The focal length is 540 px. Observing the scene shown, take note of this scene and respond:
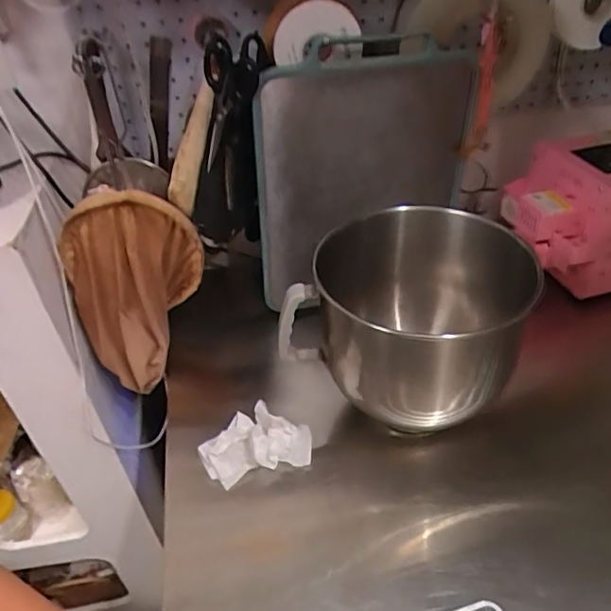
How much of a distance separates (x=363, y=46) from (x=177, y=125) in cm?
34.6

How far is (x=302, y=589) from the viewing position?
1.231 meters

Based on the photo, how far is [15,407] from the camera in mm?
793

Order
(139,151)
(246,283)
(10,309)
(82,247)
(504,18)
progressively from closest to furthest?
(504,18), (10,309), (82,247), (139,151), (246,283)

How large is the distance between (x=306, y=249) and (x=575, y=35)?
1.487ft

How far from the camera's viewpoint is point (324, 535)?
47.28 inches

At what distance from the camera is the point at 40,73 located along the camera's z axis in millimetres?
792

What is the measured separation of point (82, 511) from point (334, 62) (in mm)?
892

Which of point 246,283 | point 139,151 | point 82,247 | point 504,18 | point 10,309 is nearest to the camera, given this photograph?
point 504,18

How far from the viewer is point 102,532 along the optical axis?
40.60 inches

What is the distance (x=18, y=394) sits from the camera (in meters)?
0.772

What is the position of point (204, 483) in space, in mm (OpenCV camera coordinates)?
(-228, 404, 1232)

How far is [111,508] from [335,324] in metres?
0.629

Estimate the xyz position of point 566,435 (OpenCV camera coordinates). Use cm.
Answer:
(47.0, 23.5, 98.1)

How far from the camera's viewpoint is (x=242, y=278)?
3.243ft

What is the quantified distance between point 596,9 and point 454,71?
231mm

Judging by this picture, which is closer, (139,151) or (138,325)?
(138,325)

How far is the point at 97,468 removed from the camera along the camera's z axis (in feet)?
2.987

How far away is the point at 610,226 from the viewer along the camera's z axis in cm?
73.1

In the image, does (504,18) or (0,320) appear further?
(0,320)

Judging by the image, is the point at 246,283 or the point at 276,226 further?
the point at 246,283

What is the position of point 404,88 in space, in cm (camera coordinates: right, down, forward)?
(11.7, -25.7, 64.3)

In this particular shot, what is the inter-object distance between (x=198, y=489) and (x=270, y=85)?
0.928 metres
